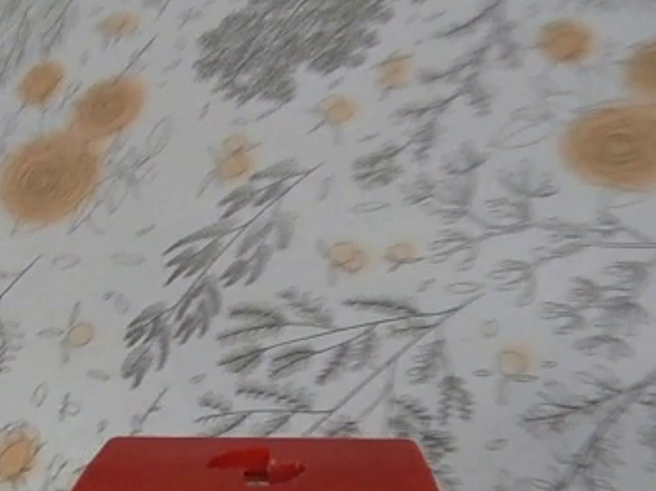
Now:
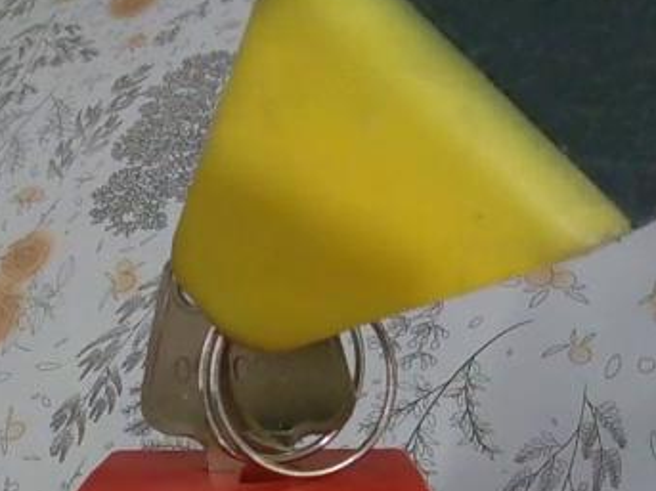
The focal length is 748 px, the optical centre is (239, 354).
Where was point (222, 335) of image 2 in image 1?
moved
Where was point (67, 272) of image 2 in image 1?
[160, 138]
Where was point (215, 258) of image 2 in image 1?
moved
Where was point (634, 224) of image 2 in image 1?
moved
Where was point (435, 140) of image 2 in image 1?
out of view
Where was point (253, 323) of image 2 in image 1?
moved
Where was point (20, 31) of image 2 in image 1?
out of view
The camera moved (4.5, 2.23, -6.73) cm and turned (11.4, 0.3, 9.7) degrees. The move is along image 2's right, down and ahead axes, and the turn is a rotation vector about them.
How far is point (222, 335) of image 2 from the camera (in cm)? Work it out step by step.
Match in image 1: it moved, so can't triangulate
Depth: about 8.3 cm
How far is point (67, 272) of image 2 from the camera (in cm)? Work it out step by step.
Match in image 1: (160, 138)
Lens distortion: small
Corrected for the turn = (160, 138) rotated by (-11.4, -0.3, -9.7) degrees = (137, 308)
Parallax in x = 137 - 67 = 70 px
Pixels from centre = 137 - 239 = -102 px
Depth = (focal length * move right - pixels from centre * move ahead) / parallax = (748 * 4.5 - (-102) * (-6.73)) / 70 = (3366 - 686.46) / 70 = 2679.54 / 70 = 38.3 cm
